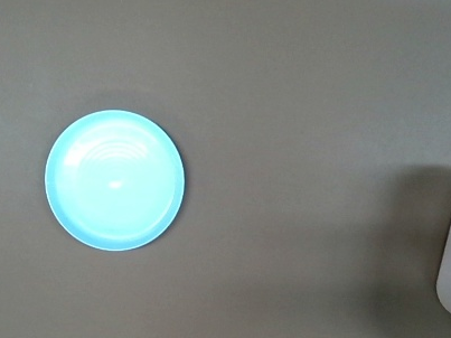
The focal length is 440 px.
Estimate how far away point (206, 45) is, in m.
0.569
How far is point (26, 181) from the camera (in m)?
0.592
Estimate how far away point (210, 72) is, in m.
0.573
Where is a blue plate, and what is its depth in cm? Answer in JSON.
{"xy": [113, 171], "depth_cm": 58.1}
